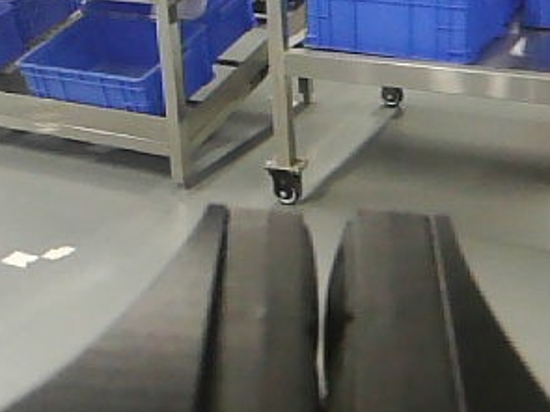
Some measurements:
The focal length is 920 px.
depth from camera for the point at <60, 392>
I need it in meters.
0.08
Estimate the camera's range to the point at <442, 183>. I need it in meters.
2.28
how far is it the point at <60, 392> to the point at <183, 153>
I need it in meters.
2.23
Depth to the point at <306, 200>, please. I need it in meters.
2.29
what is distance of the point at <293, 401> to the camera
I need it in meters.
0.08
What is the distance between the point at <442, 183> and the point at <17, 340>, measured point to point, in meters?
1.05
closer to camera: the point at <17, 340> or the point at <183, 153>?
point at <17, 340>
